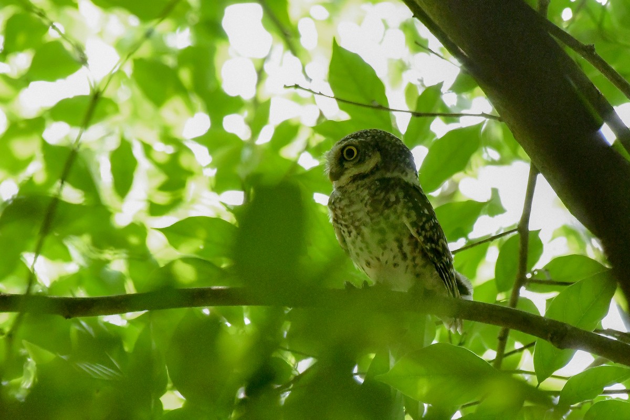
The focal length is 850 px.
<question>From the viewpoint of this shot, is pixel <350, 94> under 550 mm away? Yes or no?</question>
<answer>no</answer>
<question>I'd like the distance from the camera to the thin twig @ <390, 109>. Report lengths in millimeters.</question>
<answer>Close to 774 mm.</answer>
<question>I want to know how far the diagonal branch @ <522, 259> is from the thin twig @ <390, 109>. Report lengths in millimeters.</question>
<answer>roughly 184 mm</answer>
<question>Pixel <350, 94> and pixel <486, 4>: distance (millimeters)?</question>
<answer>I get 270 mm.</answer>
